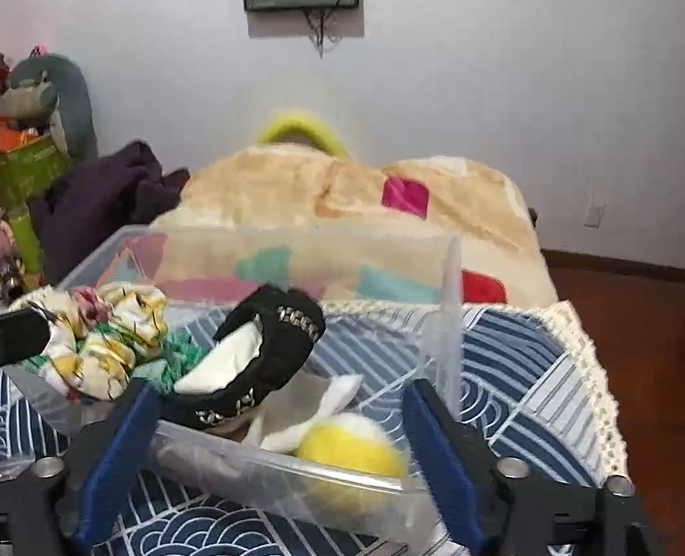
### Which is closest to the camera between point (418, 434) and point (217, 16)?
point (418, 434)

### Camera-to-point (67, 39) range, in meters? No need to be exact.
1.2

### How far is point (347, 421) from where the picture was taken, in meters? No need to be exact.
0.2

